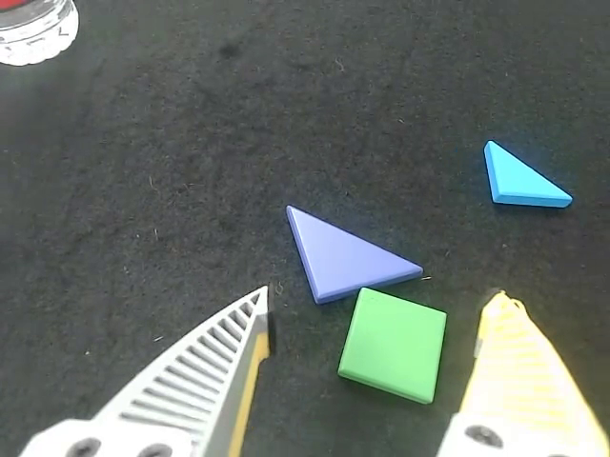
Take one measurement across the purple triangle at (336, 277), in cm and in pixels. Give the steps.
Actual size ≈ 3.1 cm
Edges: (325, 302), (356, 236)
Apparent size = √((356 - 325)² + (302 - 236)²) = 73 px
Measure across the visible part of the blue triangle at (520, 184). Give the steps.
Actual size ≈ 2.1 cm
Edges: (507, 204), (531, 169)
Apparent size = √((531 - 507)² + (204 - 169)²) = 42 px
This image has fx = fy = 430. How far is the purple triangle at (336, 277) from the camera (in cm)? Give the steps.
Distance = focal length × actual size / apparent size = 430 × 3.1 / 73 = 18.3 cm
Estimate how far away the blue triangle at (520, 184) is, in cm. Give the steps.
Distance = focal length × actual size / apparent size = 430 × 2.1 / 42 = 21.5 cm
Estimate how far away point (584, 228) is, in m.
0.20
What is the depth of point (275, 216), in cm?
20.2
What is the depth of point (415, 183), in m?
0.21
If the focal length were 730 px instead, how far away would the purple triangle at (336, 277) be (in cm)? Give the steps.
Distance = focal length × actual size / apparent size = 730 × 3.1 / 73 = 31.0 cm
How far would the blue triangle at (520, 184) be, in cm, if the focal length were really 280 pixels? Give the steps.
Distance = focal length × actual size / apparent size = 280 × 2.1 / 42 = 14.0 cm
